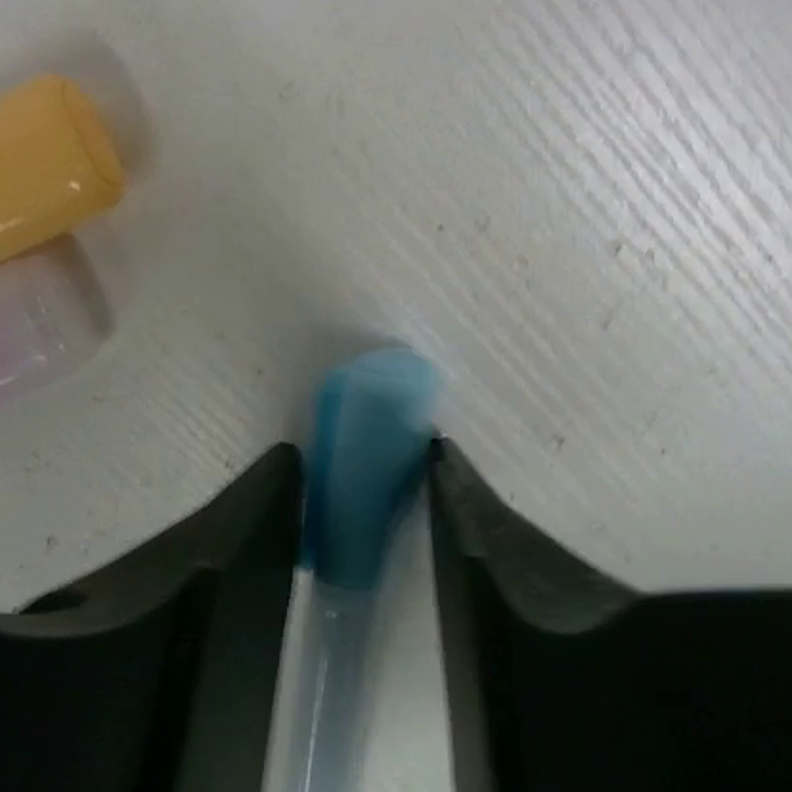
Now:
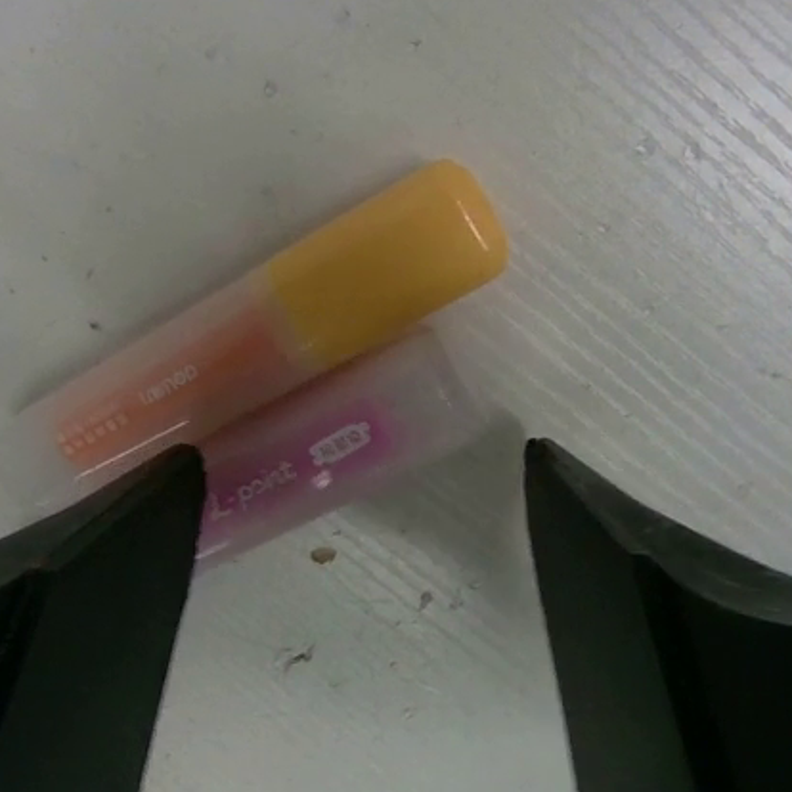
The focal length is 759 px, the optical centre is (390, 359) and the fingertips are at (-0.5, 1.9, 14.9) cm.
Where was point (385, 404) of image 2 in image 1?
out of view
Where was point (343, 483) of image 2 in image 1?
out of view
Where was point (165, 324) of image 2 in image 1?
out of view
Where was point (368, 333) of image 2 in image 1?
out of view
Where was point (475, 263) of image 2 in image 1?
[68, 195]
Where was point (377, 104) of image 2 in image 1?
[7, 2]
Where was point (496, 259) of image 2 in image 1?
[89, 197]
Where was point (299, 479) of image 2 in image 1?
out of view
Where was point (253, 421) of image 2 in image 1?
out of view
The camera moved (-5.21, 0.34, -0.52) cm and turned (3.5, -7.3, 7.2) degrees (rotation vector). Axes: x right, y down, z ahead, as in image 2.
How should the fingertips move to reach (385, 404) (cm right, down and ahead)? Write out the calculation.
Match in image 1: out of view, so can't triangulate
Depth ~ 14.3 cm
Right of the camera = (x - centre x) * depth / focal length = (385 - 390) * 14.3 / 759 = -0.1 cm
Down from the camera = (y - centre y) * depth / focal length = (404 - 359) * 14.3 / 759 = 0.8 cm
Offset = (right, down, depth) - fingertips = (-0.1, 0.8, 14.3) - (-0.5, 1.9, 14.9) = (0.4, -1.1, -0.6) cm
Is that point where the fingertips would close? maybe
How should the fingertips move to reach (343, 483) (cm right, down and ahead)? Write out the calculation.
Match in image 1: out of view, so can't triangulate
Depth ~ 14.4 cm
Right of the camera = (x - centre x) * depth / focal length = (343 - 390) * 14.4 / 759 = -0.9 cm
Down from the camera = (y - centre y) * depth / focal length = (483 - 359) * 14.4 / 759 = 2.4 cm
Offset = (right, down, depth) - fingertips = (-0.9, 2.4, 14.4) - (-0.5, 1.9, 14.9) = (-0.4, 0.5, -0.5) cm
Is that point where the fingertips would close? yes
